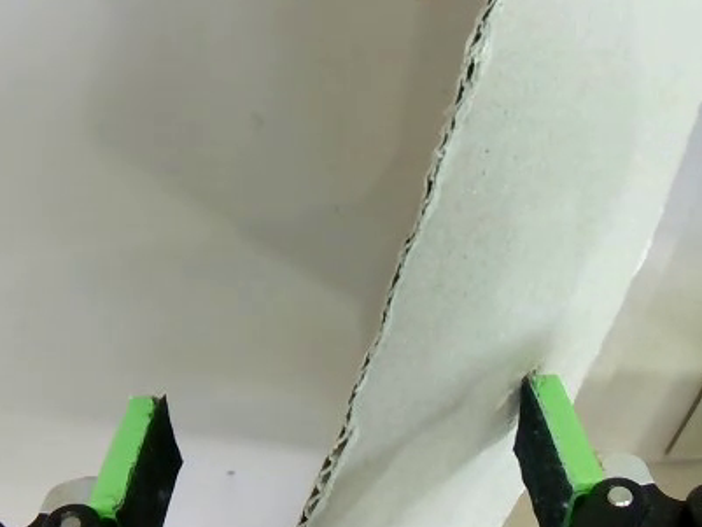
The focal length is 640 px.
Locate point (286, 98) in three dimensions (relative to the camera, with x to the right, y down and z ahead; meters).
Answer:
(-0.024, -0.063, 0.237)

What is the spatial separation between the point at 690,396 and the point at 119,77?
1.276 feet

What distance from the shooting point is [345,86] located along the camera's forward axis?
240mm

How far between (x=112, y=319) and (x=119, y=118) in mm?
88

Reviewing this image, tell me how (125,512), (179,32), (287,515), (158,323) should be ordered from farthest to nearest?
1. (287,515)
2. (158,323)
3. (179,32)
4. (125,512)

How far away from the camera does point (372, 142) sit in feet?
0.830

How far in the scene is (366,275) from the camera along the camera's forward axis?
0.279 metres

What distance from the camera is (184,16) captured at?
21.4 cm

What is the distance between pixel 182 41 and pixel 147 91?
23 mm

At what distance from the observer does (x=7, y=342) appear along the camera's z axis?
25.2cm

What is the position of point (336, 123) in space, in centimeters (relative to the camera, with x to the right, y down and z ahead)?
(-0.5, -5.5, 24.6)

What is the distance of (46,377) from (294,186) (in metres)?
0.143

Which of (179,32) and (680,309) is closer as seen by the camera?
(179,32)

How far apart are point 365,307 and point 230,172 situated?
0.088m

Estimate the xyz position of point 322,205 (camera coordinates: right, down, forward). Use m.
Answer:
(-0.011, -0.024, 0.260)

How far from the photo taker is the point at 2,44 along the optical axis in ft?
0.656

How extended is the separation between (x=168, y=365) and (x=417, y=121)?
15.2 cm

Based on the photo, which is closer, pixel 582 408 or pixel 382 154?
pixel 382 154

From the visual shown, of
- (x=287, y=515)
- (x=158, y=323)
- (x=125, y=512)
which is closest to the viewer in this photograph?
(x=125, y=512)

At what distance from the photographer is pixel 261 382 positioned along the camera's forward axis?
291mm

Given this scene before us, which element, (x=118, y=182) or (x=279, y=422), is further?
(x=279, y=422)

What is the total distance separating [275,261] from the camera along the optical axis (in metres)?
0.266

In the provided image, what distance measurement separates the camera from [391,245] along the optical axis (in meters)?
0.276
